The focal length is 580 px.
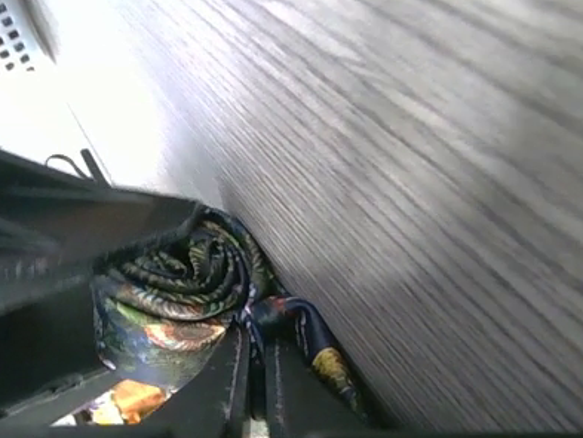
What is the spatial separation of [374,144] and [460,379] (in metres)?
0.034

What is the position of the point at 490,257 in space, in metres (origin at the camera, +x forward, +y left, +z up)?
(0.061, -0.021, -0.004)

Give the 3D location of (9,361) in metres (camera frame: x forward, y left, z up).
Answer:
(0.167, 0.084, -0.042)

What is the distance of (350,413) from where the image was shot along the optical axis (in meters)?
0.087

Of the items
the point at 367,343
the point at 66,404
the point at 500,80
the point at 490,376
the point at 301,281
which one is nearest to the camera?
the point at 500,80

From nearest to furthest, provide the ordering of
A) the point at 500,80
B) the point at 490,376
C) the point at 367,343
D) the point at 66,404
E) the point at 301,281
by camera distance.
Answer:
the point at 500,80, the point at 490,376, the point at 367,343, the point at 301,281, the point at 66,404

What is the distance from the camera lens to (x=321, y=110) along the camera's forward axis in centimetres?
8.3

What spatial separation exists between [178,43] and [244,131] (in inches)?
1.23

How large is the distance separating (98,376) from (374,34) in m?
0.133

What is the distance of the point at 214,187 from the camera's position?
163 mm

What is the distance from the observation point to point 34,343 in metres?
0.171

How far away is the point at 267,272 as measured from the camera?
0.140 m

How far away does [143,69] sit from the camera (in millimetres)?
181

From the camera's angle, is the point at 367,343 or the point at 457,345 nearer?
the point at 457,345

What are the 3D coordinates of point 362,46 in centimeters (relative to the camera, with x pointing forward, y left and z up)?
(6.7, -0.8, 1.9)

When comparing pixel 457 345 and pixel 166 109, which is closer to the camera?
pixel 457 345

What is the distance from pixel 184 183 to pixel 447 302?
14.0cm

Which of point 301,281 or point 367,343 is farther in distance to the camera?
point 301,281

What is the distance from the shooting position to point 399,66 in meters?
0.063

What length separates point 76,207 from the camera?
157 millimetres

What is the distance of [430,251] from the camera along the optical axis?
0.072m

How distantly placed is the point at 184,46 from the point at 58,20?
0.245 metres

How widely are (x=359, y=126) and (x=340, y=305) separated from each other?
4.4 cm
